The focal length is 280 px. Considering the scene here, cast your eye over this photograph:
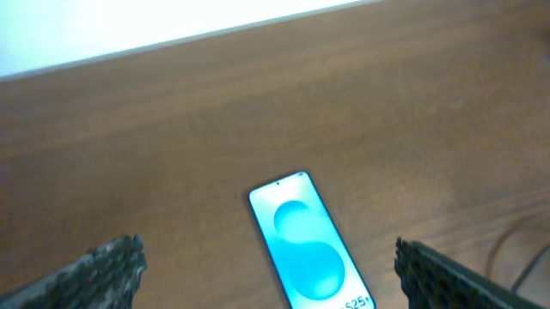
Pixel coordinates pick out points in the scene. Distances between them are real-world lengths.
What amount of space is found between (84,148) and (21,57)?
0.592 ft

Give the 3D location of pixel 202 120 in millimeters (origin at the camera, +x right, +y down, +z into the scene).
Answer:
(-97, -46, 371)

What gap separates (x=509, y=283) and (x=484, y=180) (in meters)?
0.113

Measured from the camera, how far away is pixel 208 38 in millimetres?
445

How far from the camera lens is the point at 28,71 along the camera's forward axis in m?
0.411

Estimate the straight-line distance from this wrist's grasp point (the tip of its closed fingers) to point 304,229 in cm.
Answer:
20.7

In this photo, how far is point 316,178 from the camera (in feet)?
1.088

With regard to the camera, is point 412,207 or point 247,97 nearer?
point 412,207

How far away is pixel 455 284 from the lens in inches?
2.84

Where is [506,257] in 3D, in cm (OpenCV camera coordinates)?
(24.2, 10.7, 28.9)

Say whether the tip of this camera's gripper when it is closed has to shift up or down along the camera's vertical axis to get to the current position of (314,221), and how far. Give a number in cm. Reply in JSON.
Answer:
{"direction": "down", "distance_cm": 3.7}

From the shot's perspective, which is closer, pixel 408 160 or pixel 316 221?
pixel 316 221

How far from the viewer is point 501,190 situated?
0.323m

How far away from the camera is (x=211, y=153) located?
348mm

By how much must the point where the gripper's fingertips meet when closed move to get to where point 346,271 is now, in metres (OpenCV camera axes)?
(0.071, 0.082, 0.180)

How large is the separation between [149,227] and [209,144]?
11.9cm

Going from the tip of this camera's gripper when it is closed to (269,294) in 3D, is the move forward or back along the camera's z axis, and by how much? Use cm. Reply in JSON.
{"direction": "forward", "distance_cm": 17.8}

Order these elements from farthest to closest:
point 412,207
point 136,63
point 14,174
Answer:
1. point 136,63
2. point 14,174
3. point 412,207

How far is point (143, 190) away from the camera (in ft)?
1.065

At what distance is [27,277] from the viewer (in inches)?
11.06

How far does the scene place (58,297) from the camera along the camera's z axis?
0.202ft

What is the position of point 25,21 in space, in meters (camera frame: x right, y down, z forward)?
(-0.321, -0.172, 0.355)

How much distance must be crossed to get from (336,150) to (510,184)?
0.207 metres

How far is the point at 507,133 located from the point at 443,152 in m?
0.097

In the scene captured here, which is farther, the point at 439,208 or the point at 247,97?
the point at 247,97

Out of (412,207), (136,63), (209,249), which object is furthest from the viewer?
(136,63)

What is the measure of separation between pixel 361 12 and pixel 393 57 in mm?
113
